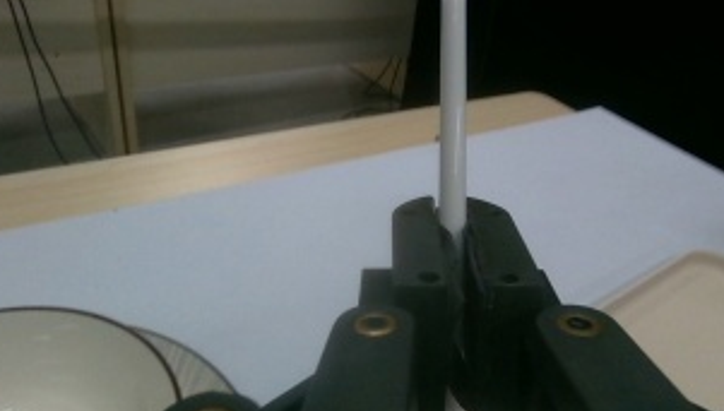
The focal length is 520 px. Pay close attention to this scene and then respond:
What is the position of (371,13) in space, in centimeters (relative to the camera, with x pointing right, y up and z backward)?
(3.6, 65.7, -178.4)

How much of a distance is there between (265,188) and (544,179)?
26.7 cm

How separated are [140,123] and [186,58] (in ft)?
0.918

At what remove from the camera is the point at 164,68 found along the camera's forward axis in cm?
148.0

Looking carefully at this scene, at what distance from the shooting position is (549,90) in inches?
54.17

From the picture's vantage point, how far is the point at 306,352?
11.50 inches

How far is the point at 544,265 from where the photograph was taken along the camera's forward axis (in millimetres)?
387

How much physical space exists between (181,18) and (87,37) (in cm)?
24.0

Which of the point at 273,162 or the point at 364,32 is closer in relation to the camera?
the point at 273,162

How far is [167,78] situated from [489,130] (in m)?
1.149

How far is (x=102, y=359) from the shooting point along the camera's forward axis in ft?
0.664

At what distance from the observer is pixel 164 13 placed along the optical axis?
1.401m

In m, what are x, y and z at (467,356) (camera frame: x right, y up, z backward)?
(0.018, -0.025, -0.085)

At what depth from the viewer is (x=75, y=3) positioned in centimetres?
125.4

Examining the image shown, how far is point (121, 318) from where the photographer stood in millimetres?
293

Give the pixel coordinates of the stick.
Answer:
(453, 102)

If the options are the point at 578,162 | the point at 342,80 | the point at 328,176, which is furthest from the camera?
the point at 342,80

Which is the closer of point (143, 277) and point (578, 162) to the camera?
point (143, 277)
